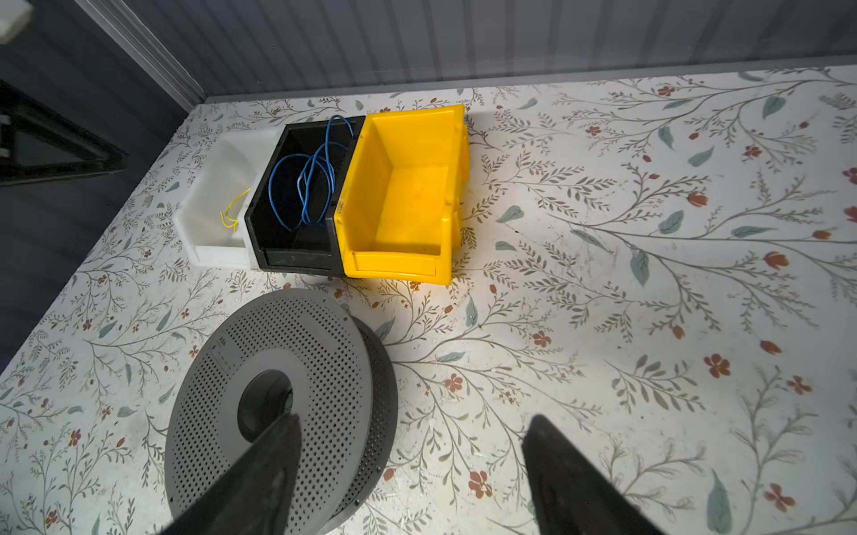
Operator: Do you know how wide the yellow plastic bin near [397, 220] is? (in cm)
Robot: 12.6
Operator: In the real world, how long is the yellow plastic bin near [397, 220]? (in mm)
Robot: 181
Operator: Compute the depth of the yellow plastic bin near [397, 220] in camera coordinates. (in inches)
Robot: 15.0
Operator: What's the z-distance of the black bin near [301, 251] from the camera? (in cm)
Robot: 34.7
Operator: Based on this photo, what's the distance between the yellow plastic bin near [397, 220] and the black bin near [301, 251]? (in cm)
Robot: 11.9
